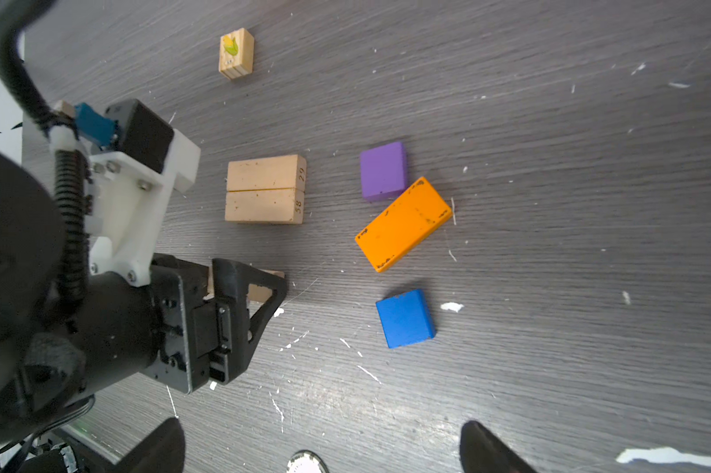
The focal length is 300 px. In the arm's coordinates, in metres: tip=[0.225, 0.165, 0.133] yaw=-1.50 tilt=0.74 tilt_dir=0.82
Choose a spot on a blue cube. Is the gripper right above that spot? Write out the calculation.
Blue cube: at (406, 318)
Where the gripper would land: (415, 354)
Gap right in the image ~ -0.001 m
Gap up in the image ~ 0.024 m
Image right, in the arm's axes = (cos(yaw), sin(yaw)) = (cos(-1.50), sin(-1.50)) = (0.071, -0.997)
Image up, in the arm's axes = (-sin(yaw), cos(yaw)) = (0.997, 0.071)
Move = gap right * image right + gap up * image up = -0.001 * (0.071, -0.997) + 0.024 * (0.997, 0.071) = (0.024, 0.003) m
New position = tip + move = (0.225, 0.165) + (0.024, 0.003) = (0.249, 0.168) m
Length of the move = sqrt(0.024**2 + 0.003**2) = 0.024 m
Lined up (within 0.02 m)? 0.024 >= 0.02, so no
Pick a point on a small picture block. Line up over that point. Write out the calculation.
Small picture block: at (236, 53)
Where the gripper would land: (415, 354)
Gap right in the image ~ -0.146 m
Gap up in the image ~ 0.238 m
Image right, in the arm's axes = (cos(yaw), sin(yaw)) = (cos(-1.50), sin(-1.50)) = (0.071, -0.997)
Image up, in the arm's axes = (-sin(yaw), cos(yaw)) = (0.997, 0.071)
Move = gap right * image right + gap up * image up = -0.146 * (0.071, -0.997) + 0.238 * (0.997, 0.071) = (0.227, 0.162) m
New position = tip + move = (0.225, 0.165) + (0.227, 0.162) = (0.452, 0.327) m
Length of the move = sqrt(0.227**2 + 0.162**2) = 0.279 m
Lined up already (within 0.02 m)? 0.279 >= 0.02, so no
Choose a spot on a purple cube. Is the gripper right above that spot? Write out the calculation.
Purple cube: at (384, 172)
Where the gripper would land: (415, 354)
Gap right in the image ~ -0.014 m
Gap up in the image ~ 0.114 m
Image right, in the arm's axes = (cos(yaw), sin(yaw)) = (cos(-1.50), sin(-1.50)) = (0.071, -0.997)
Image up, in the arm's axes = (-sin(yaw), cos(yaw)) = (0.997, 0.071)
Move = gap right * image right + gap up * image up = -0.014 * (0.071, -0.997) + 0.114 * (0.997, 0.071) = (0.113, 0.022) m
New position = tip + move = (0.225, 0.165) + (0.113, 0.022) = (0.338, 0.187) m
Length of the move = sqrt(0.113**2 + 0.022**2) = 0.115 m
Lined up (within 0.02 m)? 0.115 >= 0.02, so no
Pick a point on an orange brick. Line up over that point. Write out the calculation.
Orange brick: at (403, 223)
Where the gripper would land: (415, 354)
Gap right in the image ~ -0.001 m
Gap up in the image ~ 0.080 m
Image right, in the arm's axes = (cos(yaw), sin(yaw)) = (cos(-1.50), sin(-1.50)) = (0.071, -0.997)
Image up, in the arm's axes = (-sin(yaw), cos(yaw)) = (0.997, 0.071)
Move = gap right * image right + gap up * image up = -0.001 * (0.071, -0.997) + 0.080 * (0.997, 0.071) = (0.080, 0.007) m
New position = tip + move = (0.225, 0.165) + (0.080, 0.007) = (0.305, 0.172) m
Length of the move = sqrt(0.080**2 + 0.007**2) = 0.080 m
Lined up already (within 0.02 m)? 0.080 >= 0.02, so no
